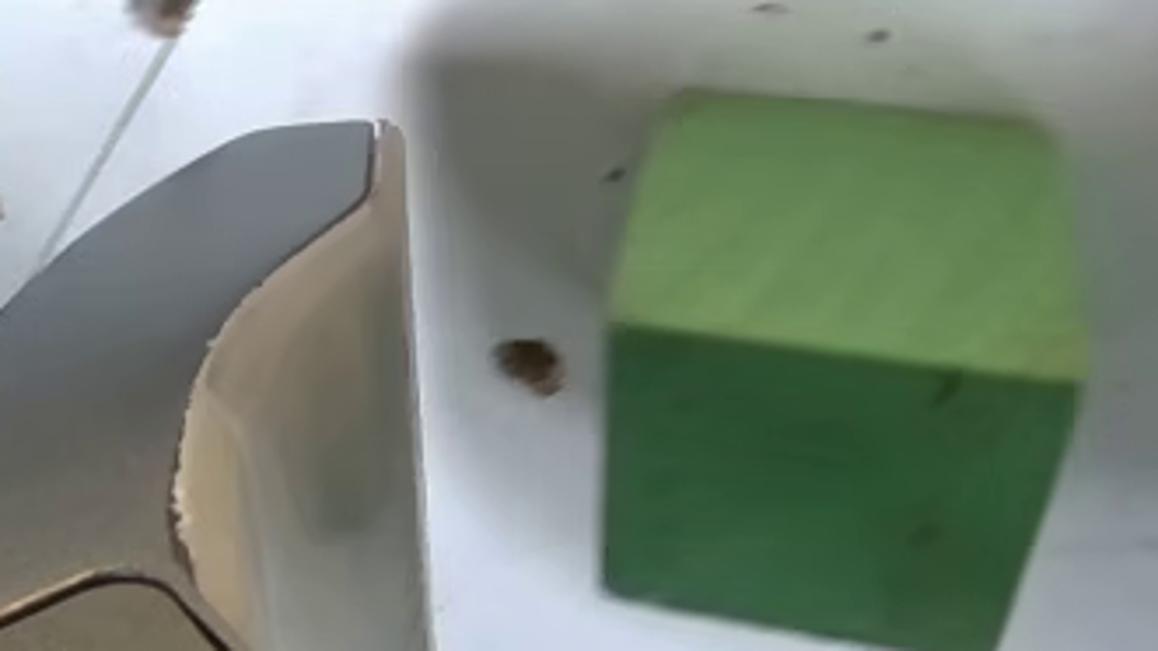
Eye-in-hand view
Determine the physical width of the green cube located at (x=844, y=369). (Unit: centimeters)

3.9 cm

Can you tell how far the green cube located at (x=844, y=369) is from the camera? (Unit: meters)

It's about 0.118 m away.

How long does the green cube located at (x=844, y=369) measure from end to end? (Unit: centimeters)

I'd say 5.5 cm.

